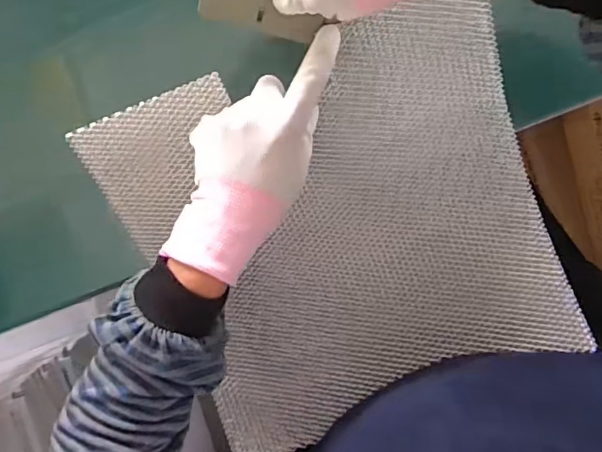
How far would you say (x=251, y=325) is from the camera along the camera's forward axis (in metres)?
0.465

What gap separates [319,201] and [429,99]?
0.122 meters

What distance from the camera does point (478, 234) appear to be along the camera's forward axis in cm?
43.6

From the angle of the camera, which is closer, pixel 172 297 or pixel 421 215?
pixel 172 297

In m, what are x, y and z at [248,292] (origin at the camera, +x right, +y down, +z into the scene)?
(-0.046, 0.057, 0.460)

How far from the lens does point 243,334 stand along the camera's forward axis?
467mm

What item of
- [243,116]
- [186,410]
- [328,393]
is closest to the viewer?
[243,116]

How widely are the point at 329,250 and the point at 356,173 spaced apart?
2.88 inches

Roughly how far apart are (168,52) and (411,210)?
0.904 feet

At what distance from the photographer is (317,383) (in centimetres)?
46.6

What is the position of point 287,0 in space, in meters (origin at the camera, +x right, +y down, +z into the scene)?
(-0.008, -0.147, 0.314)

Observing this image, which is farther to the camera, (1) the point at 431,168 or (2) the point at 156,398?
(1) the point at 431,168

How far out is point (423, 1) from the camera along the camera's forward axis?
341mm

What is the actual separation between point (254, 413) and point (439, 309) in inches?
7.40

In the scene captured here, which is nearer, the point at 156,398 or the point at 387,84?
the point at 156,398

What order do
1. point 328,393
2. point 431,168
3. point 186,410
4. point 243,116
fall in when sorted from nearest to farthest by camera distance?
1. point 243,116
2. point 186,410
3. point 431,168
4. point 328,393

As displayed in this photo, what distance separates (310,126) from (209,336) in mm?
165

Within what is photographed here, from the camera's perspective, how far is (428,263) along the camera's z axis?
1.452 ft

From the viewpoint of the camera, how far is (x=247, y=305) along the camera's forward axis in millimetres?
463

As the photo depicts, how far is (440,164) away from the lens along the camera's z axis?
1.376 ft

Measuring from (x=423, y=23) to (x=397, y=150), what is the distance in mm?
102

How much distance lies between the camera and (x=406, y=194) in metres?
0.428

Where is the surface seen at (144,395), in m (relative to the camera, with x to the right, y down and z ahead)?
(-0.101, 0.107, 0.339)
